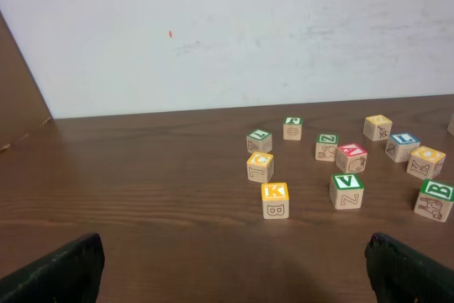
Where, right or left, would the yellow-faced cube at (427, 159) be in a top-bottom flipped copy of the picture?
right
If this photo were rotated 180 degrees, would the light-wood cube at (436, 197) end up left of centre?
yes
